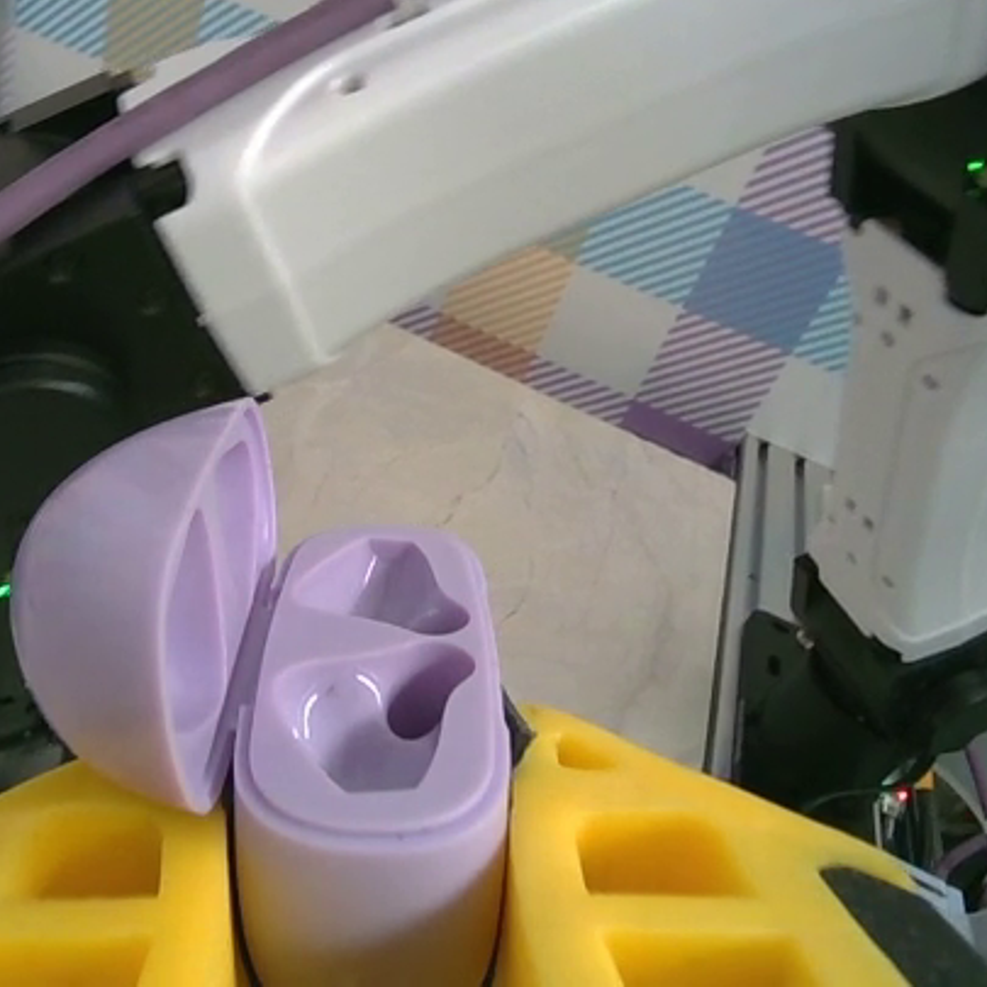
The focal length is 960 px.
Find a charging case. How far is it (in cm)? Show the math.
Pixel: (361, 771)
Opposite edges: (108, 452), (496, 925)
Size in pixels = √((496 - 108)² + (925 - 452)²) = 612 px
True size ≈ 4.4 cm
Distance from the camera = focal length · true size / size in pixels = 960 · 4.4 / 612 = 6.9 cm
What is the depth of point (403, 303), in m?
0.197
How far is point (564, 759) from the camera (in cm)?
7.9
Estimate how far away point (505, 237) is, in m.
0.196
